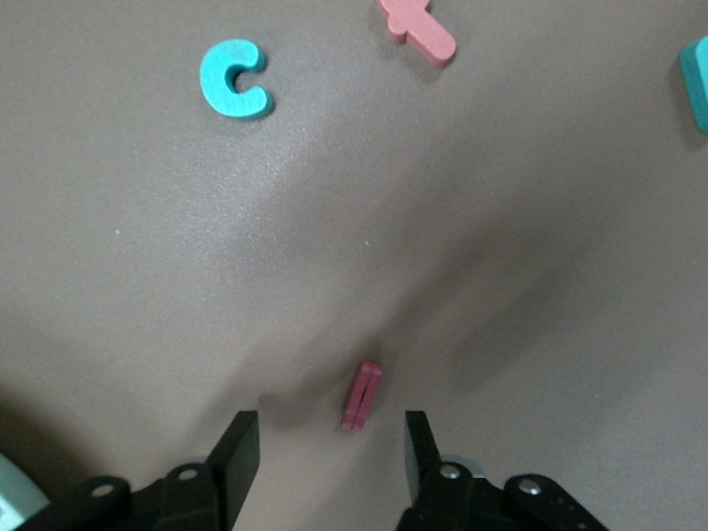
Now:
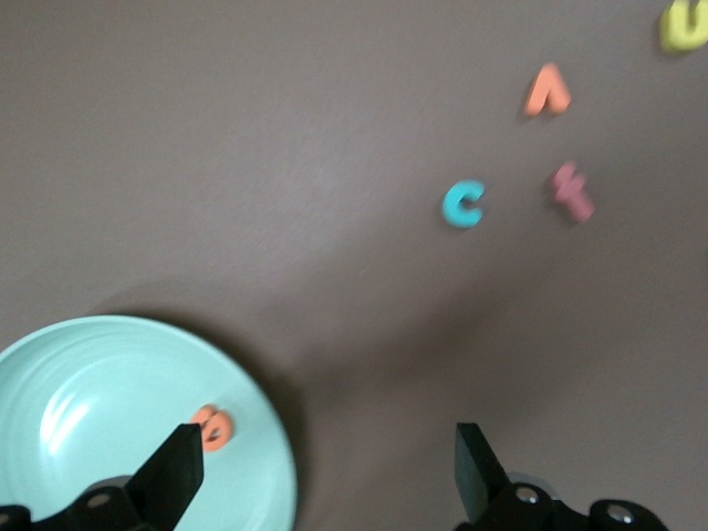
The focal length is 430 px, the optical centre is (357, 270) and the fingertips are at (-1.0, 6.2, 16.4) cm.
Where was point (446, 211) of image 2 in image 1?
[209, 95]
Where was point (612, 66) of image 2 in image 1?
out of view
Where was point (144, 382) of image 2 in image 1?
out of view
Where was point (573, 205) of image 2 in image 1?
[421, 39]
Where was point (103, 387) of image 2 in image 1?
out of view
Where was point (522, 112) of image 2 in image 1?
out of view
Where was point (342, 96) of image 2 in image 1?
out of view
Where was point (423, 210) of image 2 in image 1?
[173, 102]
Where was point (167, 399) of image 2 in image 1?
out of view
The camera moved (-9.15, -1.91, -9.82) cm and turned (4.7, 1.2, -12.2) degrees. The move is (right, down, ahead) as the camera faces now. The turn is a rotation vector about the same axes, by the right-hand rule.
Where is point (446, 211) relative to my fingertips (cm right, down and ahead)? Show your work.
In image 1: (209, 95)
Lens distortion: small
Corrected for the turn = (209, 95) rotated by (-4.7, -1.2, 12.2) degrees = (240, 106)
Disparity in x = 240 − 446 = -206 px
Pixels from centre = 240 − 357 = -117 px
Depth = (focal length × move right − pixels from centre × move ahead) / disparity = (430 × (-9.15) − (-117) × (-9.82)) / (-206) = (-3934.5 − 1148.94) / (-206) = -5083.44 / (-206) = 24.7 cm
Right of the camera = (x − centre x) × depth / focal length = (446 − 357) × 24.7 / 430 = 5.1 cm
Down from the camera = (y − centre y) × depth / focal length = (211 − 270) × 24.7 / 430 = -3.4 cm
From the fingertips = (right, down, depth) − fingertips = (5.1, -3.4, 24.7) − (-1.0, 6.2, 16.4) = (6.1, -9.6, 8.3) cm
Would closing now pinch that exact spot? no
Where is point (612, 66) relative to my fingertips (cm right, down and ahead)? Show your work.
In image 1: out of view, so can't triangulate
Depth by eye ≈ 24.4 cm
Right of the camera ≈ 14.6 cm
Down from the camera ≈ -11.7 cm
From the fingertips = (right, down, depth) − fingertips = (14.6, -11.7, 24.4) − (-1.0, 6.2, 16.4) = (15.6, -17.9, 8.0) cm
Would closing now pinch that exact spot? no
